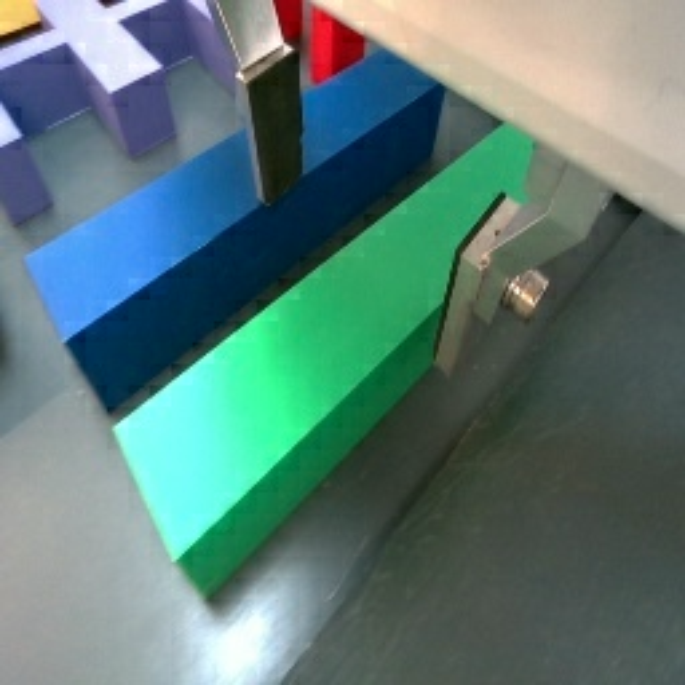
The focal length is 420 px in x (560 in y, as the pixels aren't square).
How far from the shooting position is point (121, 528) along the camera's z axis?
14.6 cm

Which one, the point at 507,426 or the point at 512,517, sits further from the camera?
the point at 507,426

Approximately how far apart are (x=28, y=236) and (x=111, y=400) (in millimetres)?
97

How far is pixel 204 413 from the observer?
0.413 ft

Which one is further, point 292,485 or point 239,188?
point 239,188

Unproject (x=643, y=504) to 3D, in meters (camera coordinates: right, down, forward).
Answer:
(0.076, 0.030, 0.102)

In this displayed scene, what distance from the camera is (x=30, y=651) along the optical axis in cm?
12.8

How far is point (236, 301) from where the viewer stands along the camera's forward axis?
0.186 metres

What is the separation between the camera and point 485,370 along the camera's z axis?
0.594ft

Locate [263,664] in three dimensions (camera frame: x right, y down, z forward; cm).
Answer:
(-2.2, 7.6, 12.9)

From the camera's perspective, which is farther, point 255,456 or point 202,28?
point 202,28

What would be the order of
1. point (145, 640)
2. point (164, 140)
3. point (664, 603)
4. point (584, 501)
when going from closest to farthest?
1. point (664, 603)
2. point (584, 501)
3. point (145, 640)
4. point (164, 140)

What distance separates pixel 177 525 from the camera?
11.1 centimetres

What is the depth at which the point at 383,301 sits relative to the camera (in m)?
0.148

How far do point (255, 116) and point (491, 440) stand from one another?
0.394 ft

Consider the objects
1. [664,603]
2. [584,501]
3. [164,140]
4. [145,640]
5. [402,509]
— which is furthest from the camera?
[164,140]

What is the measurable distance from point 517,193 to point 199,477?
0.491 feet

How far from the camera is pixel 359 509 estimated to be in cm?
15.2

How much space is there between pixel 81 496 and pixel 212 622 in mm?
61

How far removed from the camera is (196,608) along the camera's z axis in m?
0.136

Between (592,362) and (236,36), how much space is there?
0.497ft

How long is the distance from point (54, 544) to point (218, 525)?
0.235ft

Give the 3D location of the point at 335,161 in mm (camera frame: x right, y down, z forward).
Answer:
(0, -60, 186)
